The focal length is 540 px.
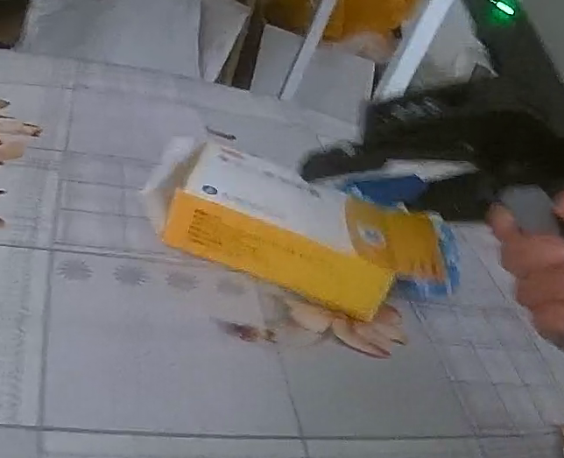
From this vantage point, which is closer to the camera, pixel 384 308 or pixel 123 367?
pixel 123 367

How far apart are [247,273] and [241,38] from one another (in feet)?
3.952

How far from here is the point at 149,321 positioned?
0.218 metres

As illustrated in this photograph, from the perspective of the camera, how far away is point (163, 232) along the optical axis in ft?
0.869

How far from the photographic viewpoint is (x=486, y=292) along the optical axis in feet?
1.180

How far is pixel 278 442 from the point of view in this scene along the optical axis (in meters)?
0.193

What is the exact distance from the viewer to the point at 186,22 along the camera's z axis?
120.1cm

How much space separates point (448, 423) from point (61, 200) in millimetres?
225

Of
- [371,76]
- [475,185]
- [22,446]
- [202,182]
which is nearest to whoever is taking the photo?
[22,446]

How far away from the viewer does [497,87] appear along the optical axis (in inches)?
8.37

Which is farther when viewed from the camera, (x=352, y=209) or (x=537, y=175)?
(x=352, y=209)

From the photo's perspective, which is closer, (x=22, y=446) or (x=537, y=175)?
(x=22, y=446)

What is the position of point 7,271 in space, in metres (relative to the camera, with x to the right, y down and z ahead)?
(-0.117, 0.014, 0.210)

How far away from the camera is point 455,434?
0.235 m

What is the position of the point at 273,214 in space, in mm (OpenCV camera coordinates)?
(-4, -7, 260)

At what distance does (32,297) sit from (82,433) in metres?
0.069

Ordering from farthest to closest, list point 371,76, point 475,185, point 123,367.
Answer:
1. point 371,76
2. point 475,185
3. point 123,367

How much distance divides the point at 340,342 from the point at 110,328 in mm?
110

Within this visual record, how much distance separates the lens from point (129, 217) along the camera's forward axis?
0.892ft

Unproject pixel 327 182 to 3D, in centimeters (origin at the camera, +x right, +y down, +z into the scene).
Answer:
(2.6, -2.7, 31.3)

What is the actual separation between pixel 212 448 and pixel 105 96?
11.56 inches

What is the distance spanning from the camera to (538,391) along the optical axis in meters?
0.293

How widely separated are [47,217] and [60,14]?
0.881 metres
